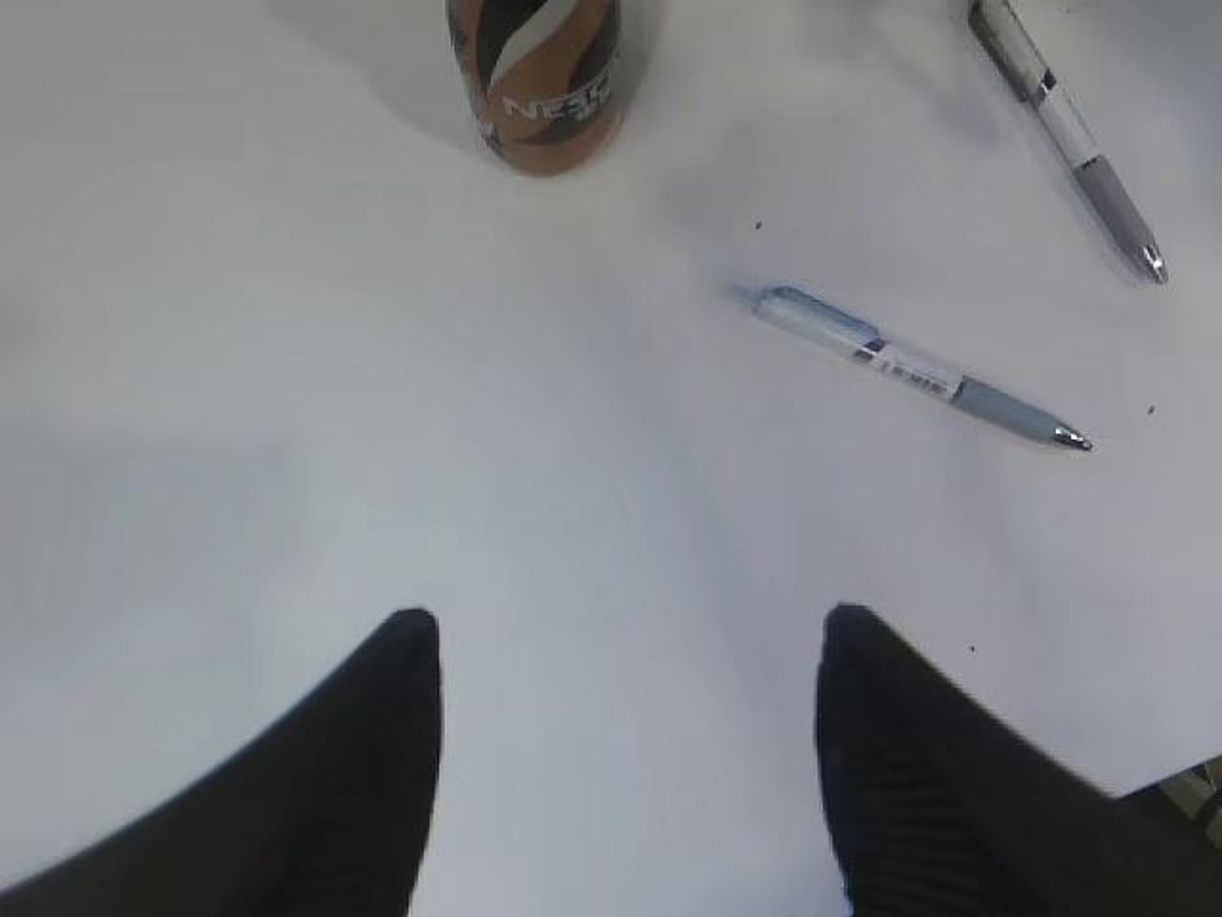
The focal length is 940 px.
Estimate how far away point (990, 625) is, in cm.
35.7
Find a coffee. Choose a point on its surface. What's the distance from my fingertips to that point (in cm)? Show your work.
Where the fingertips would meet: at (630, 675), depth ≈ 12.0 cm
Coffee: at (539, 75), depth ≈ 29.8 cm
Forward = object depth - fingertip depth = 29.8 - 12.0 = 17.8 cm
Right of the fingertips ≈ -2.6 cm
Down from the fingertips ≈ -14.3 cm
Straight-line distance = √(forward² + right² + down²) = √(17.8² + (-2.6)² + (-14.3)²) = 23.0 cm
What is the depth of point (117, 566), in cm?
35.8
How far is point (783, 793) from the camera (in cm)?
34.9
